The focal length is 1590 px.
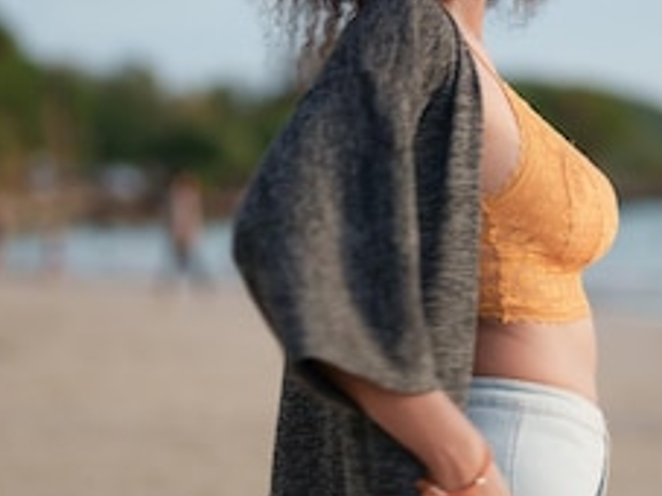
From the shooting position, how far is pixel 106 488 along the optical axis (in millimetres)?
9468

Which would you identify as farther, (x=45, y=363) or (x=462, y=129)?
(x=45, y=363)

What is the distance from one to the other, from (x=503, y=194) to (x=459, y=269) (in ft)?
0.51

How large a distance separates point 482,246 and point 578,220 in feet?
0.46

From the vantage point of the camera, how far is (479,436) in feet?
6.34

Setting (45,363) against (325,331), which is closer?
(325,331)

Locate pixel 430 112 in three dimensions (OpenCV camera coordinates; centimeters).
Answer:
(12, -17, 198)

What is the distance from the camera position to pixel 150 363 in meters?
17.8

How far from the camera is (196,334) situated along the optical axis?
22.2 m

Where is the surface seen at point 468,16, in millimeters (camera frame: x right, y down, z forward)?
(193, -327, 2221)

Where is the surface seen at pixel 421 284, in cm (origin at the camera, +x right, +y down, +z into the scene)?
(11, 4, 195)

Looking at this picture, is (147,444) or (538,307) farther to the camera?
(147,444)

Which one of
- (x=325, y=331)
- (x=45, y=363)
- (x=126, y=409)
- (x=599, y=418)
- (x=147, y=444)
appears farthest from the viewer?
(x=45, y=363)

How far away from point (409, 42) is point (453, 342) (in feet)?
1.23

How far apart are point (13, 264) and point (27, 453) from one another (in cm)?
4133

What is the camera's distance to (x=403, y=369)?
73.3 inches

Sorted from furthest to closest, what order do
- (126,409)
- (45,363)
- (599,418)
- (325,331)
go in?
(45,363) > (126,409) > (599,418) > (325,331)

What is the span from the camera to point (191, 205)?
31.9 meters

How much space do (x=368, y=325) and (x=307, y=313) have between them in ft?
0.28

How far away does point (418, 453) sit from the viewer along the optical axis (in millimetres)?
1893

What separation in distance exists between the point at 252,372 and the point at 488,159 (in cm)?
1493

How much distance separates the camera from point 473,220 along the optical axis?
6.48 ft

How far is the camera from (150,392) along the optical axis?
581 inches
